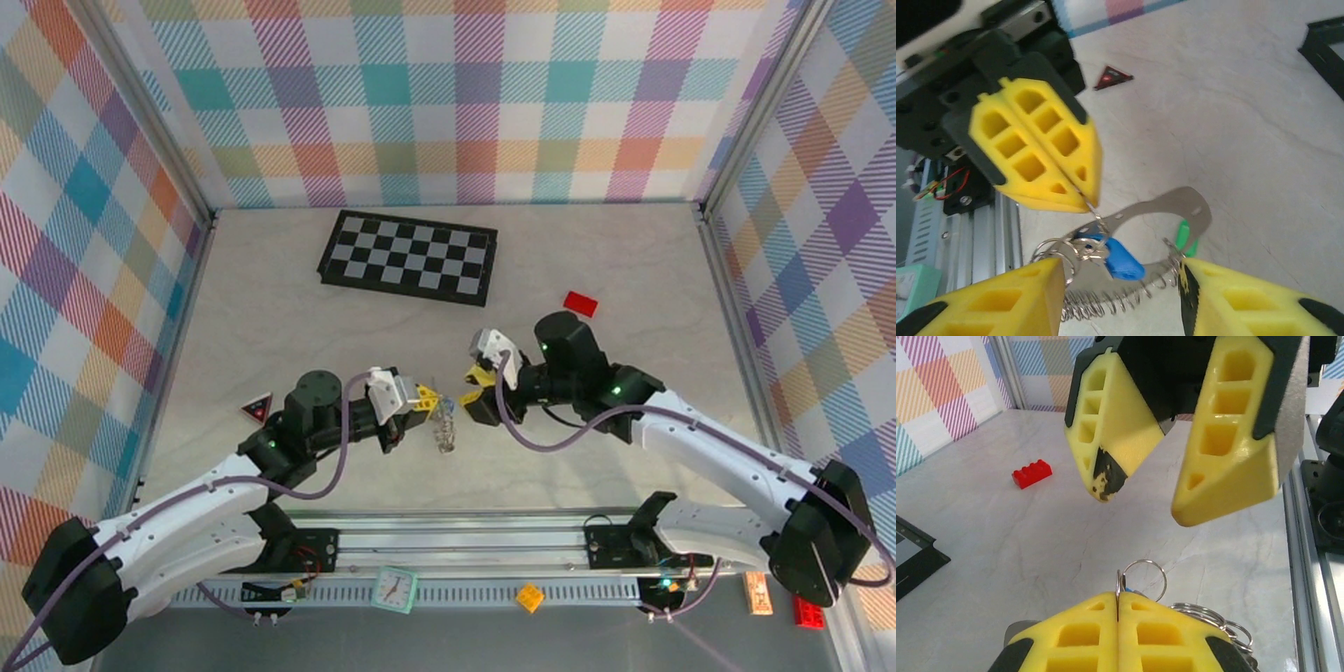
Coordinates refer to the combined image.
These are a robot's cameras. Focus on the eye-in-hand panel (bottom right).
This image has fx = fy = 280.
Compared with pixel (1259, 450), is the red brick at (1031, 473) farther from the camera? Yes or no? Yes.
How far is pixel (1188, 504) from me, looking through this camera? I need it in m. 0.090
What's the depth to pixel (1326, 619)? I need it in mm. 265
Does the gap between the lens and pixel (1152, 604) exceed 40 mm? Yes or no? Yes.
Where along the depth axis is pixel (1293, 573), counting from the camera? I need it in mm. 309
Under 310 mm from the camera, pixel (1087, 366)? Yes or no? Yes.
